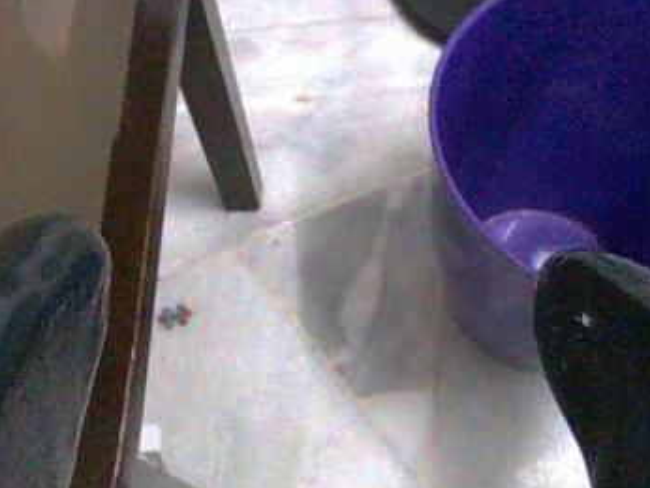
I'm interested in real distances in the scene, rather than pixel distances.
Point column 643, row 434 is how far from point column 154, row 98? Roughly is fine. Tell me briefly. Estimated: 333 mm.
Depth-wise, point column 154, row 98 or point column 233, row 122: which comes first? Tell me briefly. Should be point column 154, row 98.
For my depth test, please say which of point column 630, row 393 and point column 186, row 306 is the farther object. Answer in a sentence. Point column 186, row 306, it's more distant.
Which is nearest the camera out of point column 0, row 286 and point column 363, row 391? Answer in a sentence. Point column 0, row 286 is nearer the lens.
